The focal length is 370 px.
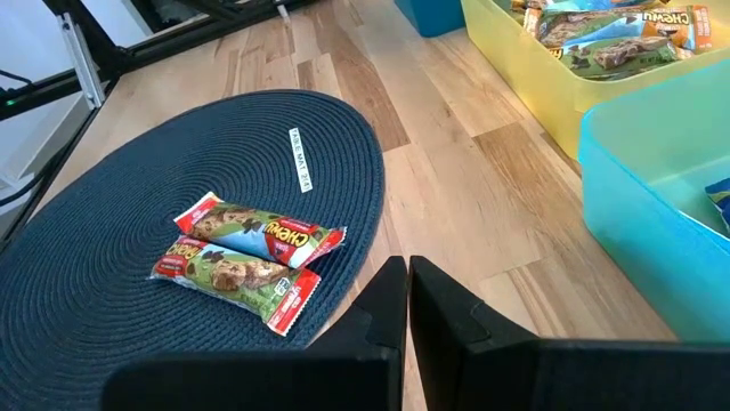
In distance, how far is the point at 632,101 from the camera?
0.188 m

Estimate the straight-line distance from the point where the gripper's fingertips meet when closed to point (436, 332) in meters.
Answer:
0.034

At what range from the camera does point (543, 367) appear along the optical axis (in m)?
0.039

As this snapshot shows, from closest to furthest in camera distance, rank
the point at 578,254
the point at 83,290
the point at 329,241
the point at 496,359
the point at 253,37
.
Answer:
the point at 496,359 → the point at 578,254 → the point at 329,241 → the point at 83,290 → the point at 253,37

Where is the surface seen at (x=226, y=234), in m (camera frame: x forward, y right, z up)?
(0.274, -0.099, -0.020)

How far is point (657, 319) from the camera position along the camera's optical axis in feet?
0.581

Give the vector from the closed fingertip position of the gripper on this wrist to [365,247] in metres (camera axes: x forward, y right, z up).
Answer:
(0.142, -0.010, -0.008)

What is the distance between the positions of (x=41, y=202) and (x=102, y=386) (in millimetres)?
282

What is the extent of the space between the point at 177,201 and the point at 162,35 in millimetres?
430

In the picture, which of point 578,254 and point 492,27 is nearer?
point 578,254

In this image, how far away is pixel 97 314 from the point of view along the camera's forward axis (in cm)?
27.6

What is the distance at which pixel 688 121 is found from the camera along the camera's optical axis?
203 millimetres

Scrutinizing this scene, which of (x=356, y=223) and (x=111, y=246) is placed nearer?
(x=356, y=223)

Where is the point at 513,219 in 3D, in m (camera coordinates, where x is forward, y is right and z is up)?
(0.237, 0.091, -0.008)

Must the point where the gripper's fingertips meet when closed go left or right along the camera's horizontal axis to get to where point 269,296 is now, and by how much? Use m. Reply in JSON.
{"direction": "left", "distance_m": 0.068}

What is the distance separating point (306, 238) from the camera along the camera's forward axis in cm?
25.0

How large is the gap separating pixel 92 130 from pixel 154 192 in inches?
9.29

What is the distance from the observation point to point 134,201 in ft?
1.188

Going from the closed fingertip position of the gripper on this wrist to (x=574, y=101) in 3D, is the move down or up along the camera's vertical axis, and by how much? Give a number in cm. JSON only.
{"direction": "up", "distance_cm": 7.9}

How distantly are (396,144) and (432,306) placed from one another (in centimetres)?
25.0

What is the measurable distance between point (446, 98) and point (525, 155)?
10.1 cm

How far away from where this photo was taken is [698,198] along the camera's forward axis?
209 millimetres

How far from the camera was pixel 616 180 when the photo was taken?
169mm

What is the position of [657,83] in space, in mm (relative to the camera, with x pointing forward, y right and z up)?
(187, 144, 60)

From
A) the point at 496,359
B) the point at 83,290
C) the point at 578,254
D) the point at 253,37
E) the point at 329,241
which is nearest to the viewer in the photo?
the point at 496,359

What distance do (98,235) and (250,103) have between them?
0.661ft

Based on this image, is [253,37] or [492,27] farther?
[253,37]
